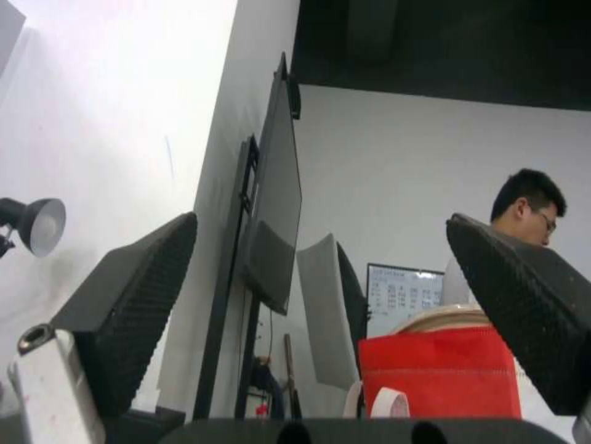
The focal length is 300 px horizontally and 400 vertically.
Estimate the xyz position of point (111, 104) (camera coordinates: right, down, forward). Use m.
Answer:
(-0.651, -0.311, 1.057)

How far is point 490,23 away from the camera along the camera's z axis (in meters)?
2.834

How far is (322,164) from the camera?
3146 millimetres

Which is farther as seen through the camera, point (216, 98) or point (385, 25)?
point (385, 25)

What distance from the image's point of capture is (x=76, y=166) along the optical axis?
1020 millimetres

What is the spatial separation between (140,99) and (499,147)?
3286 millimetres

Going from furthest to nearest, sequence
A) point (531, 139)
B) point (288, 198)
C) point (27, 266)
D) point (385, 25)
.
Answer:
point (531, 139)
point (385, 25)
point (288, 198)
point (27, 266)

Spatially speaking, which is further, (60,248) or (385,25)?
(385,25)

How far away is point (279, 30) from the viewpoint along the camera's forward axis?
1.749 meters

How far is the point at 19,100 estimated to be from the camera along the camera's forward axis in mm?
1095

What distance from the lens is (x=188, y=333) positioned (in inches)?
38.98

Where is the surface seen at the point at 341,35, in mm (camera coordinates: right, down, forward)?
(477, -1421, 3043)

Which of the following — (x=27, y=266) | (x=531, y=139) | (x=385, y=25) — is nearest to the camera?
(x=27, y=266)

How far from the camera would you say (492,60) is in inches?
115.94

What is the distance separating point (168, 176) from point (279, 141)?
0.380 meters

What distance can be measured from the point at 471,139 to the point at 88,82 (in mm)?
3247

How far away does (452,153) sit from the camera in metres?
3.048

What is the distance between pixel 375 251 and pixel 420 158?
2.909ft

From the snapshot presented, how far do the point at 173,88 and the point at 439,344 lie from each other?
1.054m

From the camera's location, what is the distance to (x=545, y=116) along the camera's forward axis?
3032mm

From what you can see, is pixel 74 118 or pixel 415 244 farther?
pixel 415 244

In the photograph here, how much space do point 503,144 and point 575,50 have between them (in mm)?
855

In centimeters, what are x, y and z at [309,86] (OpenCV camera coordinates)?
(16.5, -113.0, 334.9)
